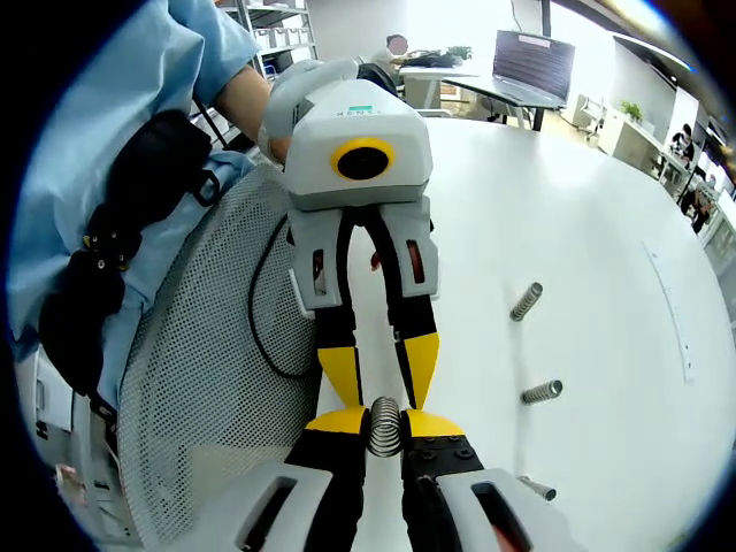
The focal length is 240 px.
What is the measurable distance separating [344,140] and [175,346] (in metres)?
0.20

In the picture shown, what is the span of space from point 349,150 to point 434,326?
9.9cm

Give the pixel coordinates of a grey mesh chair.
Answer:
(201, 380)

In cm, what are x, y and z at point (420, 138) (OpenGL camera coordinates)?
(1.7, 6.4, -8.5)

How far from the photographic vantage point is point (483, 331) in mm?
233

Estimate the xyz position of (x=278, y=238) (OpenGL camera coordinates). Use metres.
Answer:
(-0.113, 0.061, -0.251)

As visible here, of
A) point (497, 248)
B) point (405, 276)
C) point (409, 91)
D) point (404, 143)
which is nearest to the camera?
point (404, 143)

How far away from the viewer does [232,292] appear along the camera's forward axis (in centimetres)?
20.3

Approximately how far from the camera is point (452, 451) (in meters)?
0.07

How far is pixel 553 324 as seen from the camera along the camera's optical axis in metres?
0.22

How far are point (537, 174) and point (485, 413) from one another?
1.483ft

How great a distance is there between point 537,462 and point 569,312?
17.6 cm

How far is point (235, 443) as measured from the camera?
0.17 metres

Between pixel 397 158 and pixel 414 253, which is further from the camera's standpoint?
pixel 414 253

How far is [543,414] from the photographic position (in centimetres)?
17.8

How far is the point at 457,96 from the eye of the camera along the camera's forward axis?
107.72 inches

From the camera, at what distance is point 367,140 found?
8.1cm

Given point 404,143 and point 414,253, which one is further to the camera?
point 414,253
